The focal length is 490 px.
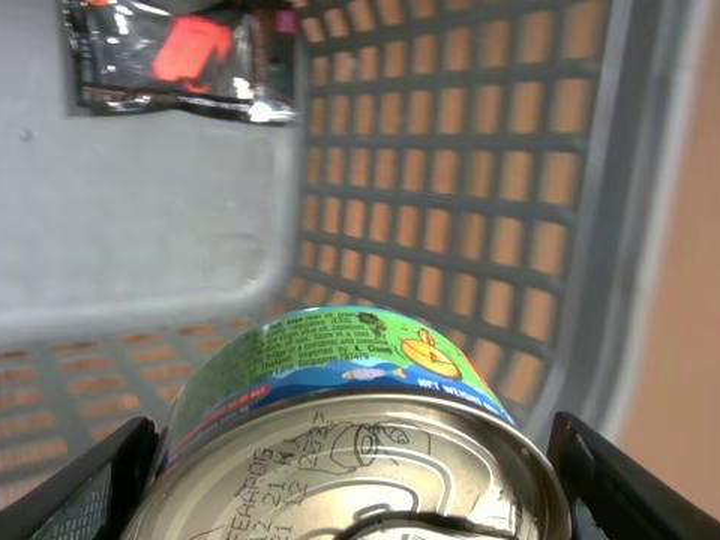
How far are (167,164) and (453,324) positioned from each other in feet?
0.682

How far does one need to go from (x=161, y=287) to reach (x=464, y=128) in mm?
219

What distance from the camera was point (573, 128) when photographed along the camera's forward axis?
9.25 inches

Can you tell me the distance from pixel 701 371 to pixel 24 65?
543mm

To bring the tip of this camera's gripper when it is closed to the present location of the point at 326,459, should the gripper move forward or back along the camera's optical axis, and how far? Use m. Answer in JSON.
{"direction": "back", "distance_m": 0.020}

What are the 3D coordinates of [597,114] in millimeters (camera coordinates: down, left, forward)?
(-73, -111, 227)

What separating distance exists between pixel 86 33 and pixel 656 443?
1.800 feet

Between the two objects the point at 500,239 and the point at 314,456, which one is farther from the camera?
the point at 500,239

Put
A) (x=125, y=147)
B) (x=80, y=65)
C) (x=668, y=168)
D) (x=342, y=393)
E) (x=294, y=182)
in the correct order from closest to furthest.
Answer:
(x=342, y=393) < (x=668, y=168) < (x=80, y=65) < (x=125, y=147) < (x=294, y=182)

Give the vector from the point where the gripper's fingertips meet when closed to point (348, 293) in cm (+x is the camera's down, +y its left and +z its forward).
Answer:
(-1.8, 0.6, 24.8)

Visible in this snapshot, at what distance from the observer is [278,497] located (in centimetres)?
7.6

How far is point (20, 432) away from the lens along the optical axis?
0.212m

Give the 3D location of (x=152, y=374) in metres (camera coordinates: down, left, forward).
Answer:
(0.059, 0.117, 0.272)

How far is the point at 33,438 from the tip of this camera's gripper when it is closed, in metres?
0.186

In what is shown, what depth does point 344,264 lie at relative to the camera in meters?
0.347

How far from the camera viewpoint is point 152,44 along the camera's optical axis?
0.926 ft

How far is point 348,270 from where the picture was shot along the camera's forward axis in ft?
1.127

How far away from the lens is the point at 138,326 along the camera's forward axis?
312mm

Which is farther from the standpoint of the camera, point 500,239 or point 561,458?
point 500,239

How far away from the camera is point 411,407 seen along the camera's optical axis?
74mm

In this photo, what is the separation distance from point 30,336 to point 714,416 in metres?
0.523

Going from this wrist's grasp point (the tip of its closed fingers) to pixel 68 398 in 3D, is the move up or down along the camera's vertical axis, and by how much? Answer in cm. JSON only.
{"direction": "down", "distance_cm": 3.0}

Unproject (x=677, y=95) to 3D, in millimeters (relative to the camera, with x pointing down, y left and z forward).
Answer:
(-75, -136, 208)

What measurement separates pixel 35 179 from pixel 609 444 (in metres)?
0.301

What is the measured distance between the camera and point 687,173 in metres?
0.425

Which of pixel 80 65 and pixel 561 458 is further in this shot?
pixel 80 65

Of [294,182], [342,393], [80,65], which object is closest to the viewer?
[342,393]
